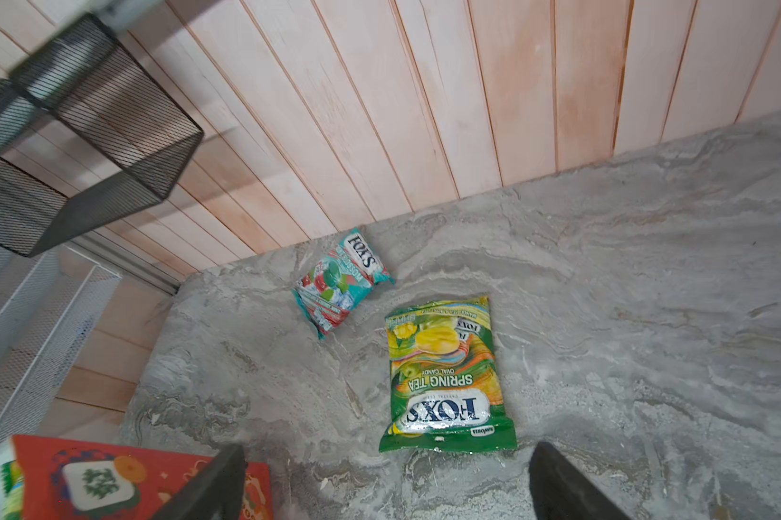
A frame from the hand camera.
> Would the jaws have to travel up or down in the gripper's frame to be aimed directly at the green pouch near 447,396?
down
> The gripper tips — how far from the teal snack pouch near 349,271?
38.9 centimeters
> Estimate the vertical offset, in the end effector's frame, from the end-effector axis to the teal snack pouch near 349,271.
11.6 centimeters down
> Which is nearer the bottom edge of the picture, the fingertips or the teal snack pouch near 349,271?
the fingertips
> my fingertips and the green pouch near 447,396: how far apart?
25.5 centimeters
